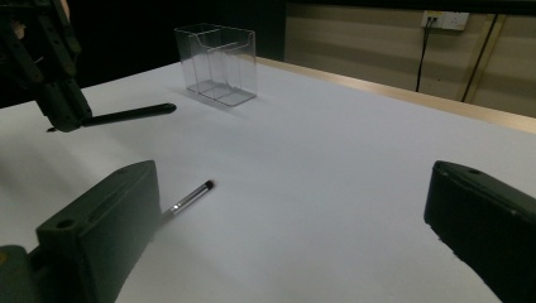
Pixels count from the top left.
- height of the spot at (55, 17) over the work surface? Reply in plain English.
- Its height is 150 mm.
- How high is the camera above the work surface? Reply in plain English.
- It's 179 mm up.
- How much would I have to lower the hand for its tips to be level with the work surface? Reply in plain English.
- The drop is 110 mm.
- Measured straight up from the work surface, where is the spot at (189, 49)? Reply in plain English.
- It's 76 mm up.
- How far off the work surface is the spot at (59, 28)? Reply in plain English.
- It's 142 mm up.
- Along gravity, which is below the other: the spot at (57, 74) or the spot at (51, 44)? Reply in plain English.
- The spot at (57, 74) is lower.
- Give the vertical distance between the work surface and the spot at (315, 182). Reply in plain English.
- Its height is 0 mm.
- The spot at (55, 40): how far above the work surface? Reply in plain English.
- It's 134 mm up.
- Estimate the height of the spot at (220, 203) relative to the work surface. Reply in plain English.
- Its height is 0 mm.
